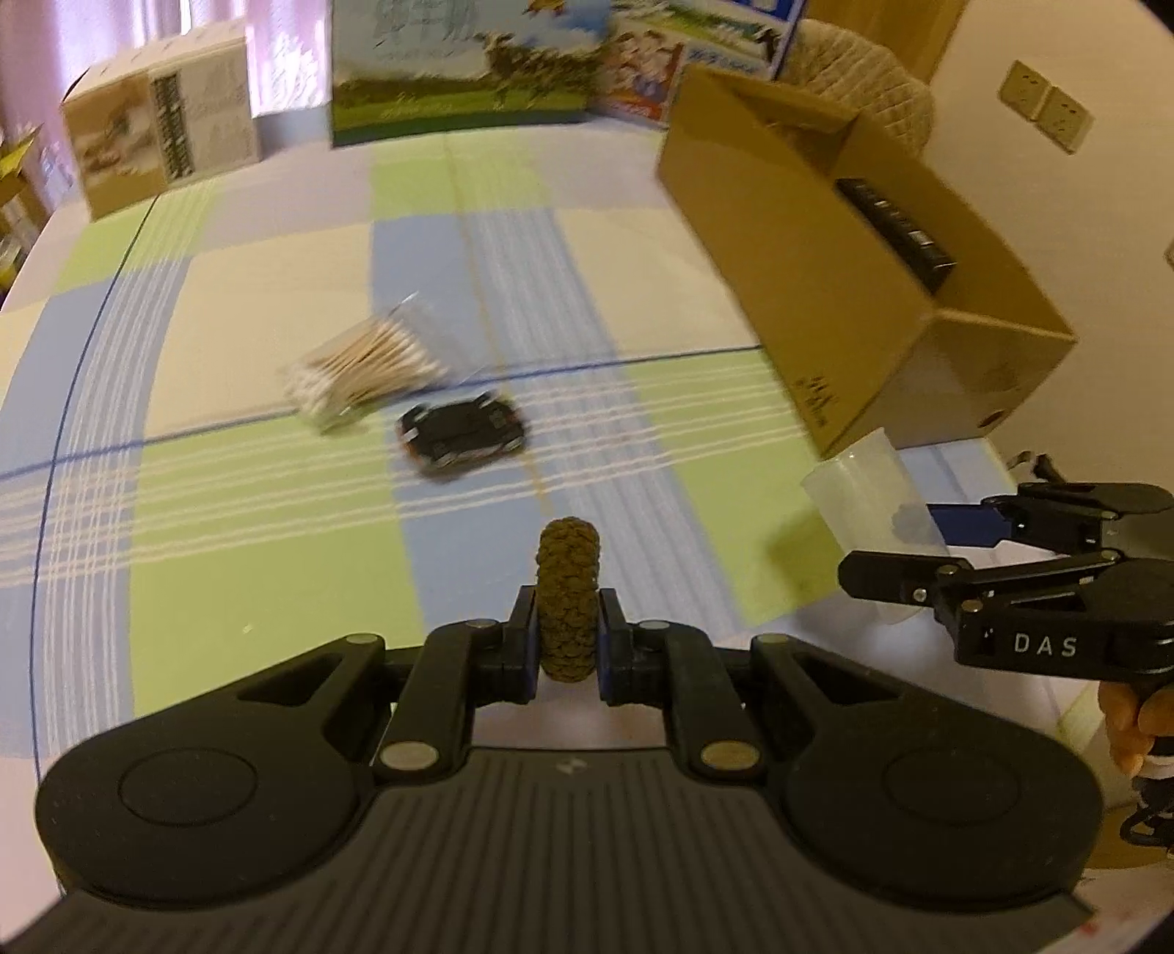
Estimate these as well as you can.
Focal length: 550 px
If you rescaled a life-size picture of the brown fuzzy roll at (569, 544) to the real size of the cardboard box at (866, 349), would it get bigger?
yes
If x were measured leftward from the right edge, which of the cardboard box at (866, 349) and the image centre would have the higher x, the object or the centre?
the centre
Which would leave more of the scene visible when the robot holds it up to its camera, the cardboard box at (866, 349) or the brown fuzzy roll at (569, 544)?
the brown fuzzy roll
